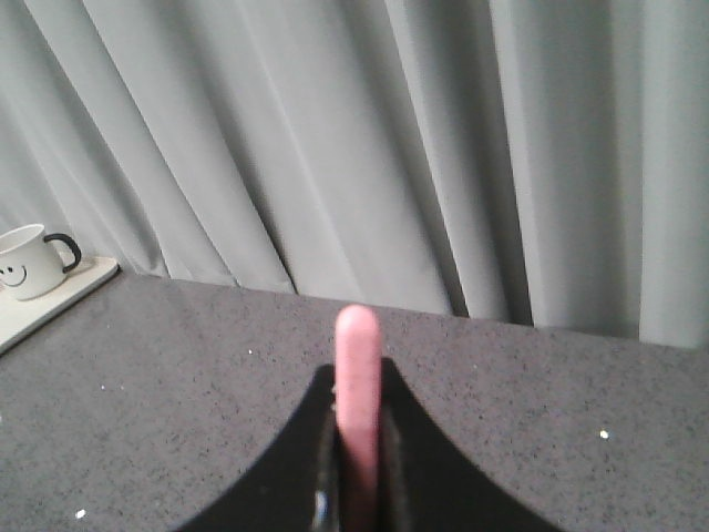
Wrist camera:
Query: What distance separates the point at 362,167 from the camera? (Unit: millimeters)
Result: 483 mm
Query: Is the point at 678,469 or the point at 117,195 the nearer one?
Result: The point at 678,469
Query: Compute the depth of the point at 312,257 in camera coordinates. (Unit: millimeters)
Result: 599 mm
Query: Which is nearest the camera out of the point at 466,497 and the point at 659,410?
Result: The point at 466,497
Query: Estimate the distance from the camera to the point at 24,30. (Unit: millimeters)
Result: 629 mm
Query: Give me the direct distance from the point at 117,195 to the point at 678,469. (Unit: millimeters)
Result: 681 mm
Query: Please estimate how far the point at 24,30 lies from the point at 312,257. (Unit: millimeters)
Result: 422 mm
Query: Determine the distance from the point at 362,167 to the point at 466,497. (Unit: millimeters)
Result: 430 mm
